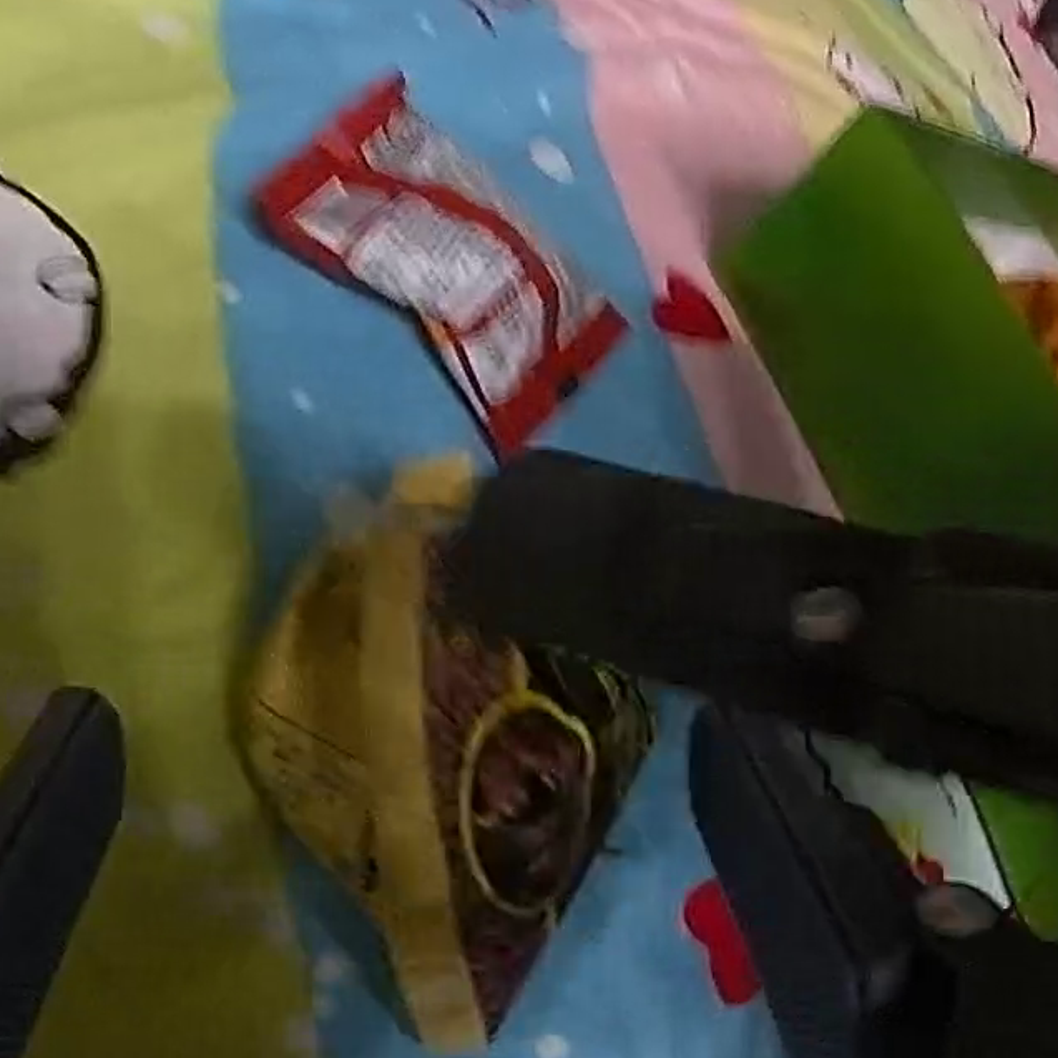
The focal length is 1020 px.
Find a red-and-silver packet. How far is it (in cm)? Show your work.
Location: (377, 203)
Edge pixels: (319, 136), (563, 401)
Size in the image = √((563 - 319)² + (401 - 136)²) = 360 px
Physical size ≈ 7.7 cm
Depth = focal length · physical size / size in the image = 1020 · 7.7 / 360 = 21.8 cm
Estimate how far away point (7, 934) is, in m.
0.077
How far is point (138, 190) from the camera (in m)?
0.190
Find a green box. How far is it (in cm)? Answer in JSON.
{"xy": [912, 376], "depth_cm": 22.5}
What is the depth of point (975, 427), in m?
0.211
